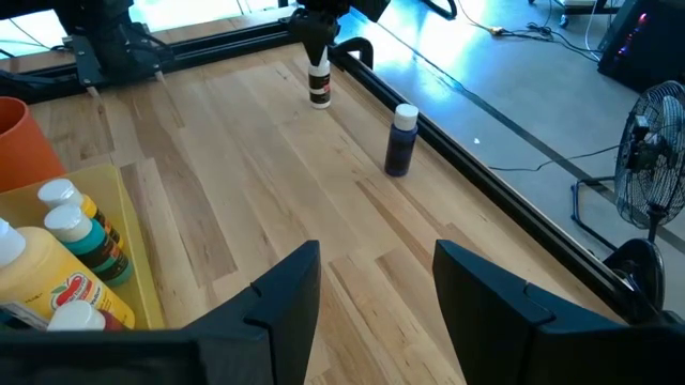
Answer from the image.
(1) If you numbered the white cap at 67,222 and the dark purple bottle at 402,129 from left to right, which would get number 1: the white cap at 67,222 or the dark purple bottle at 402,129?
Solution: The white cap.
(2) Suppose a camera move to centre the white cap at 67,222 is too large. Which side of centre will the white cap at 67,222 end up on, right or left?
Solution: Right.
